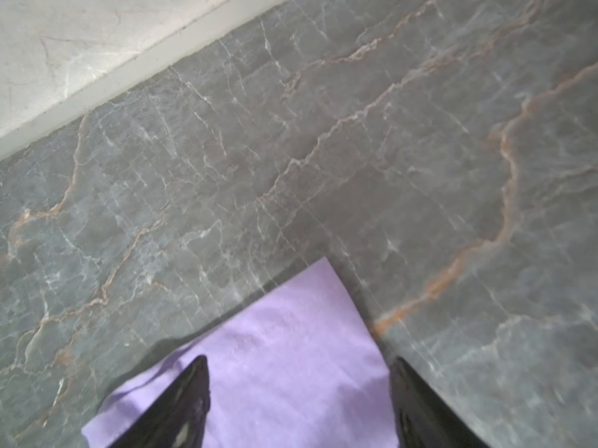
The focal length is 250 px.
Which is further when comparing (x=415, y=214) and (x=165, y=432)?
(x=415, y=214)

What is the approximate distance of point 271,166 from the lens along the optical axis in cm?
13.3

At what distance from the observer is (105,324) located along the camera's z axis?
0.153 metres

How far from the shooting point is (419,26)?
4.70 inches

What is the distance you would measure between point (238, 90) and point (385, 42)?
0.258 feet

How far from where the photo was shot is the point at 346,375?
121 millimetres

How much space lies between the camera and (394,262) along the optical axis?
11.8cm

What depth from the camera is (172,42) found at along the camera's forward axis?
15.4 cm

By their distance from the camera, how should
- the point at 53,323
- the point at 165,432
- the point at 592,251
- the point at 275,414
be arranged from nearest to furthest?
the point at 165,432, the point at 592,251, the point at 275,414, the point at 53,323

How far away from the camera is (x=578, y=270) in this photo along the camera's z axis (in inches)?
4.03

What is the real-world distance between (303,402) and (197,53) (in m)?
0.187

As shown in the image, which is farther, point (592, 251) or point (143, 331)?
point (143, 331)

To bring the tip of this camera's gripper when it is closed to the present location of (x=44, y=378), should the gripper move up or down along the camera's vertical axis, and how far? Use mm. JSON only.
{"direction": "down", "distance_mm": 43}

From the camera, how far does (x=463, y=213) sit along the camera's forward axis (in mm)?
112

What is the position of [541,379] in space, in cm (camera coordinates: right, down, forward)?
(10.1, 6.1, 10.4)

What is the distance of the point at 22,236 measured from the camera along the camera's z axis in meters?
0.170

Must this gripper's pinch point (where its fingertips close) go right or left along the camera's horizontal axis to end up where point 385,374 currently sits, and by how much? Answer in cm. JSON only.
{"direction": "right", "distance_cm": 4.1}

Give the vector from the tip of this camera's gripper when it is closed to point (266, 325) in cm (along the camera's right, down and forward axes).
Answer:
(-1.6, -0.1, 3.6)

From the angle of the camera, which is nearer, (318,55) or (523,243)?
(523,243)

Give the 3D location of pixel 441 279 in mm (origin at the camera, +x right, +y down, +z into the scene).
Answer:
(65, 24, 114)

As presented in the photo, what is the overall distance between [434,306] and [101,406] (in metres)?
0.197

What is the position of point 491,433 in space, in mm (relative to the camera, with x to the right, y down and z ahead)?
(83, 84, 107)

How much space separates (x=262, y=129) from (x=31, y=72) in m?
0.160

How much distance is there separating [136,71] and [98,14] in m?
0.030

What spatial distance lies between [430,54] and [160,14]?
0.517 feet

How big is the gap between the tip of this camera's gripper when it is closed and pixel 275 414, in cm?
5.4

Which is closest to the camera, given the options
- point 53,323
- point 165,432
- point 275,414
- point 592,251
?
point 165,432
